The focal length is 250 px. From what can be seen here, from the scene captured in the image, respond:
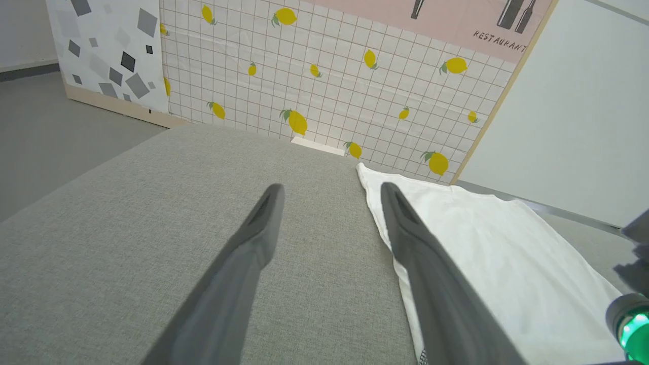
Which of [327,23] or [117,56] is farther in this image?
[117,56]

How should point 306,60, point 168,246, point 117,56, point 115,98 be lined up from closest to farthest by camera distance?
point 168,246
point 306,60
point 117,56
point 115,98

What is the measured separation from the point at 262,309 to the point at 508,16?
100.9 cm

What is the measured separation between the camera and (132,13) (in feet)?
2.986

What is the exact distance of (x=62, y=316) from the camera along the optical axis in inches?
7.31

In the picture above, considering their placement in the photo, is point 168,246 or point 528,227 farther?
point 528,227

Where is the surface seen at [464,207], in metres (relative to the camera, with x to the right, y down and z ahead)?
(0.252, 0.059, 0.440)

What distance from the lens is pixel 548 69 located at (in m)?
0.915

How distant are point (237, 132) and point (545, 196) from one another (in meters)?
1.442

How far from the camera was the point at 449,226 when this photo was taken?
376 mm

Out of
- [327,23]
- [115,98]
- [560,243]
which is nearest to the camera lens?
[560,243]

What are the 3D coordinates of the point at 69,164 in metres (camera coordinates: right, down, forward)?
(-0.918, -0.035, 0.860)

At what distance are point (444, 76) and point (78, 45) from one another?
1.500m

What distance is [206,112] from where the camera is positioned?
1091 mm

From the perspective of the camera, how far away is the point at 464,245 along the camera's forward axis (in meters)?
0.348

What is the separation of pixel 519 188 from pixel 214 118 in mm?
1469

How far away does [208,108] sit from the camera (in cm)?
107.8

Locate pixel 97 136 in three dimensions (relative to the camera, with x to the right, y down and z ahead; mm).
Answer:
(-966, -163, 1028)

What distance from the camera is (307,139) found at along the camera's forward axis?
3.491ft

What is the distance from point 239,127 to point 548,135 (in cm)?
134.0

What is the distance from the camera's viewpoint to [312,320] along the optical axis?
22.9 centimetres

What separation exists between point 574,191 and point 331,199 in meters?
1.418

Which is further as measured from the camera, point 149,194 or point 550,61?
point 550,61
